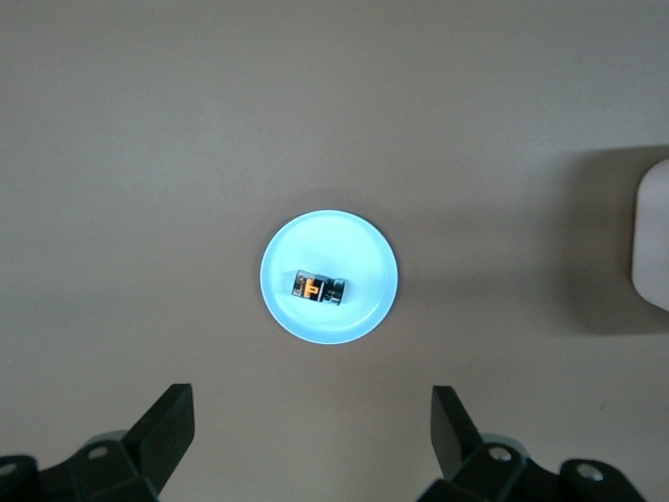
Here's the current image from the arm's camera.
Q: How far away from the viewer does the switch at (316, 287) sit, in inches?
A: 20.9
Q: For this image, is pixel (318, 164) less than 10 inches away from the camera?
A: No.
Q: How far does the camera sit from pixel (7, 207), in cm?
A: 56.0
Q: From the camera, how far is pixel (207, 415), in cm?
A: 60.4
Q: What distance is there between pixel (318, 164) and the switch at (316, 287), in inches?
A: 6.4
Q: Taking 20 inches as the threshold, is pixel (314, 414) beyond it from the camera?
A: Yes.
